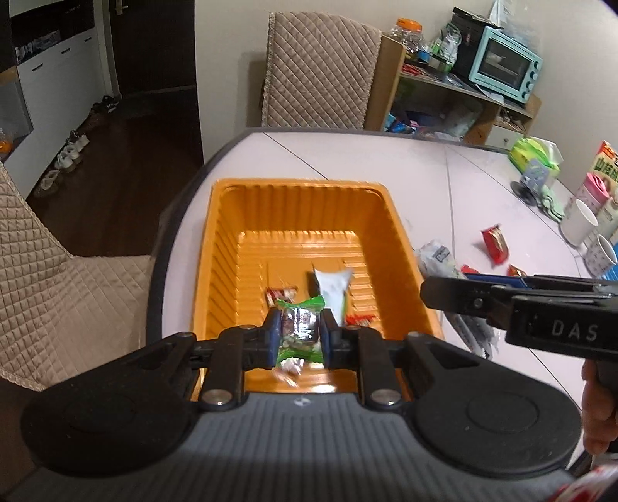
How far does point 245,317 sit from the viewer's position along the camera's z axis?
29.2 cm

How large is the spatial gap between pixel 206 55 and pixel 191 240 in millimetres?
1116

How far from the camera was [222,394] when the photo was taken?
61 mm

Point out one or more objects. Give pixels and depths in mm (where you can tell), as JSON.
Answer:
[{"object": "ribbed orange plastic tray", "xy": [228, 247], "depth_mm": 313}, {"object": "green-ended clear snack packet", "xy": [298, 328]}, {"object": "white sachet", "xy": [333, 287], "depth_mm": 295}, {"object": "pale tiled counter", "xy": [455, 184], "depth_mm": 509}]

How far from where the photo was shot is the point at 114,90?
2142 mm

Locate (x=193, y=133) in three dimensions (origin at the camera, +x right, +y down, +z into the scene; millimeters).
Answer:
(-766, -787, 1839)

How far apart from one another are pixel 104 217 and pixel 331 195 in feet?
4.74

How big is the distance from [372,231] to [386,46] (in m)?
0.92

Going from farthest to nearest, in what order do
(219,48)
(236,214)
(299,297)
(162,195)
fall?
1. (162,195)
2. (219,48)
3. (236,214)
4. (299,297)

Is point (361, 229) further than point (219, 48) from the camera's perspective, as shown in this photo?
No

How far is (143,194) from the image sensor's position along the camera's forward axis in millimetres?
1418

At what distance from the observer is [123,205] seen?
1.35 meters

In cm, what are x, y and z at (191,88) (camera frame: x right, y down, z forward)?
(-105.6, -148.8, 231.4)

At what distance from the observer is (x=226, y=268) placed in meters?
0.29

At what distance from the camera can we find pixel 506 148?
1168mm

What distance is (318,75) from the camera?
3.214 ft

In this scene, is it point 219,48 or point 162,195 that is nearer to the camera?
point 219,48

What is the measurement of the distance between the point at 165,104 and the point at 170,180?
1179mm
